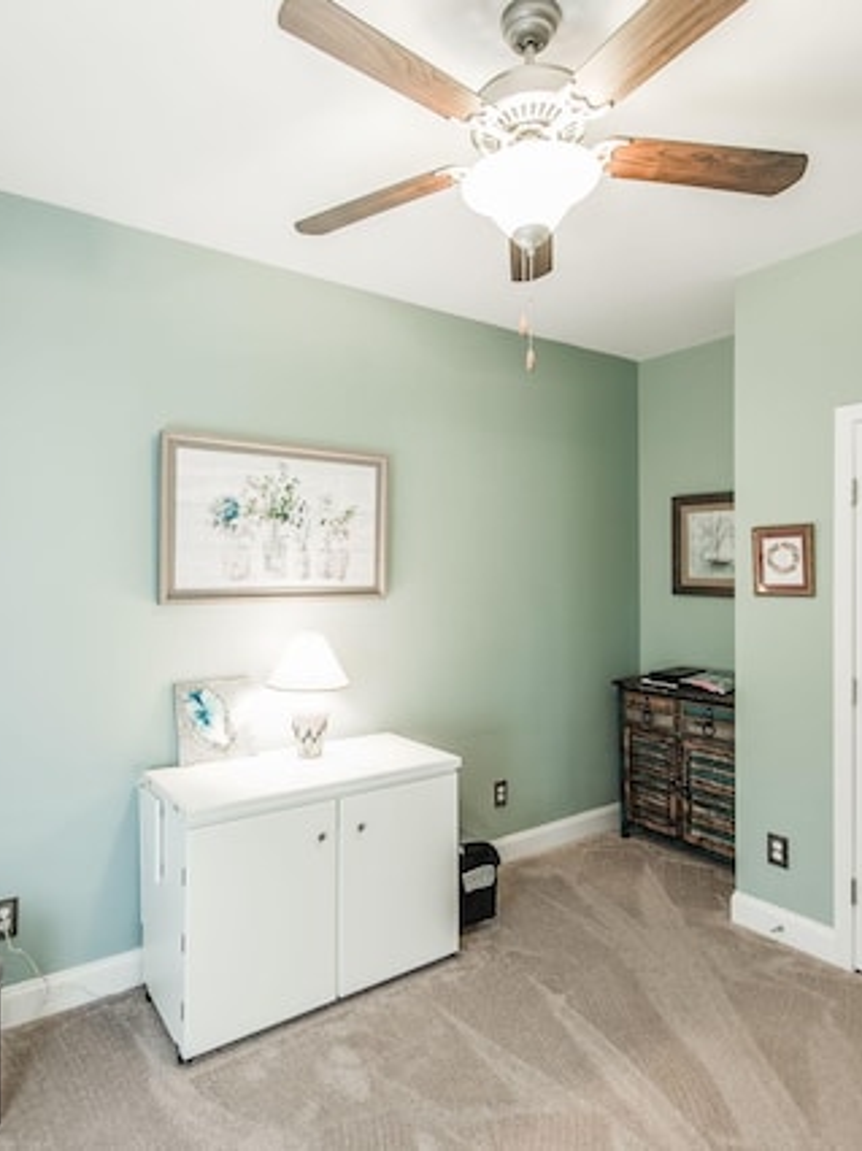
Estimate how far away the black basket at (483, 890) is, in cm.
291.0
